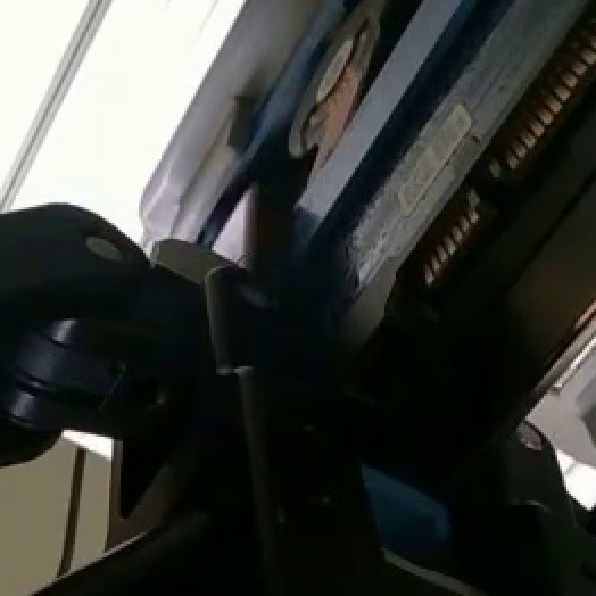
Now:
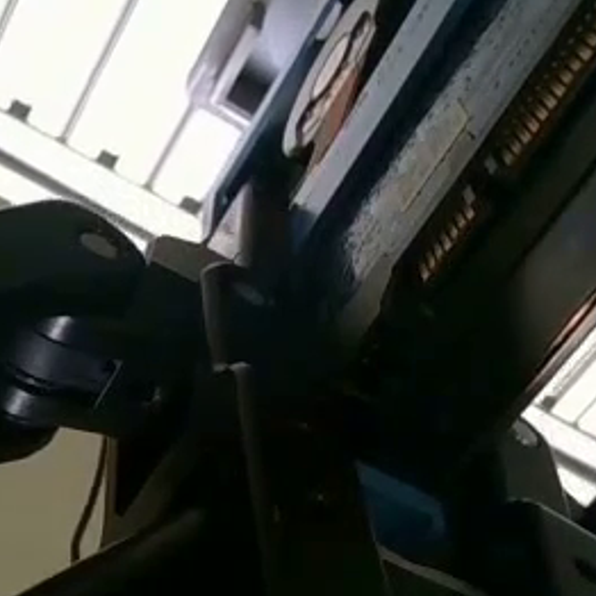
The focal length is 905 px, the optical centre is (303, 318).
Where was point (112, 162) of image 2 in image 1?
hidden
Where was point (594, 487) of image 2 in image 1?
out of view
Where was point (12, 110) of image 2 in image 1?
out of view
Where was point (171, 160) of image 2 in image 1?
hidden
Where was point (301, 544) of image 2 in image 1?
on the gripper
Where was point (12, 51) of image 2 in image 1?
out of view
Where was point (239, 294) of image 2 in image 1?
on the gripper
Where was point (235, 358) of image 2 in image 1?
on the gripper
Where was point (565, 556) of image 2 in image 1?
on the gripper
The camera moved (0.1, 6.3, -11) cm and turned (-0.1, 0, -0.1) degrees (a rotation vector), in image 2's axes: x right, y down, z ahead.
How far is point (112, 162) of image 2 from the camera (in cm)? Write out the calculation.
Same point in image 1: hidden, so can't triangulate
Depth ≈ 38.3 cm
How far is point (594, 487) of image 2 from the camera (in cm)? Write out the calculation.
Same point in image 1: out of view, so can't triangulate
Depth ≈ 46.5 cm
